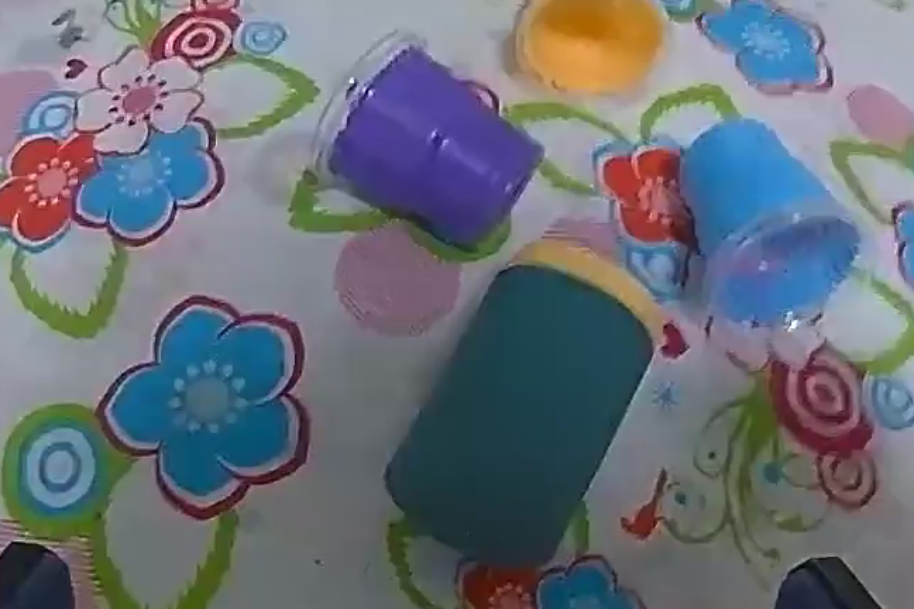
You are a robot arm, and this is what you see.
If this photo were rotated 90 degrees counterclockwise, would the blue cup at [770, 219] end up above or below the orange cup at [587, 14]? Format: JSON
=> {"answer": "above"}
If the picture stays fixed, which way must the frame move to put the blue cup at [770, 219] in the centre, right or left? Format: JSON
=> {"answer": "right"}
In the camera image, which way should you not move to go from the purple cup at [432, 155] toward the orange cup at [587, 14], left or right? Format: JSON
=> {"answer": "left"}
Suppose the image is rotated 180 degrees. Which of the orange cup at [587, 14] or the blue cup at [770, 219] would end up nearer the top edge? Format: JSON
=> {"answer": "the blue cup"}
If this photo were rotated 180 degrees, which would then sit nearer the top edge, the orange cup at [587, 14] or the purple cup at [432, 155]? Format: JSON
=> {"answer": "the purple cup"}
